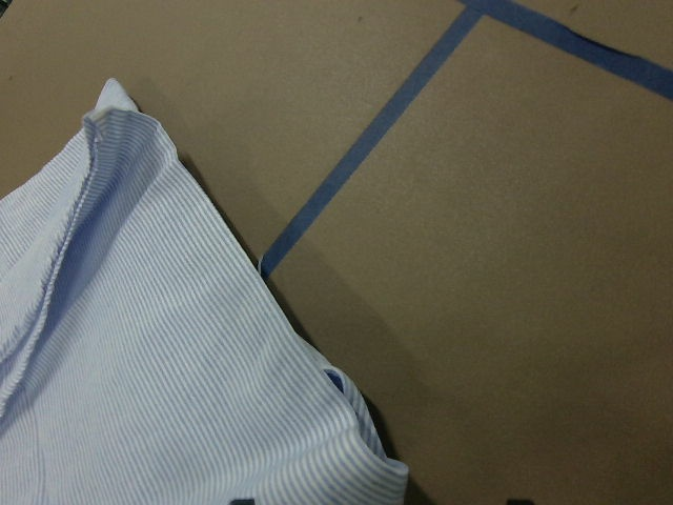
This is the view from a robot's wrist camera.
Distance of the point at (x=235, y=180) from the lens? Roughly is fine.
That's 26 centimeters.
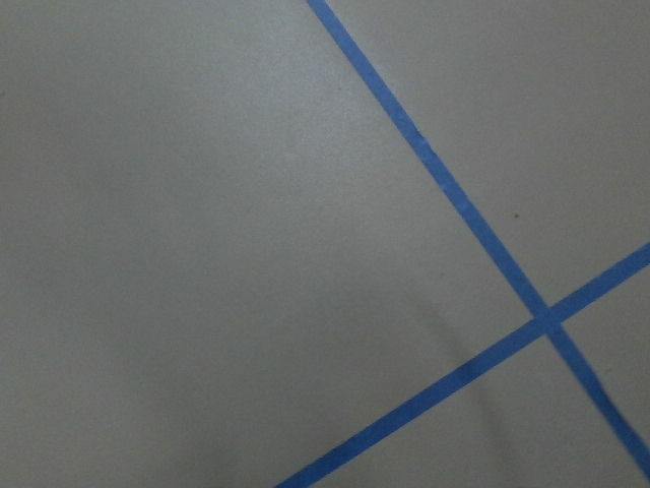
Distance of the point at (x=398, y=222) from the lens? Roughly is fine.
That's 28 centimeters.
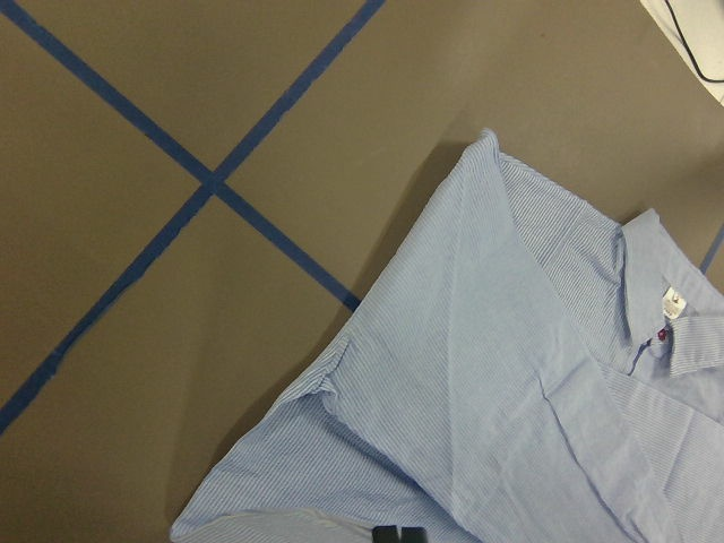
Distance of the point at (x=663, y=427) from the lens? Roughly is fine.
That's 49 centimeters.
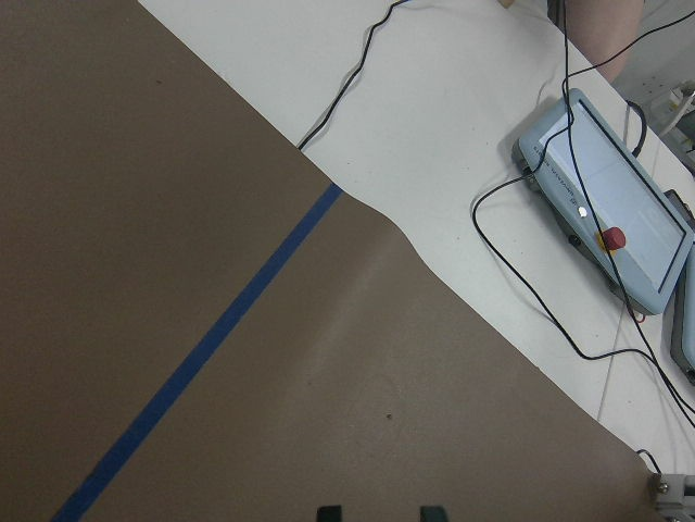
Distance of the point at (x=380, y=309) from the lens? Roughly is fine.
That's 35 centimeters.
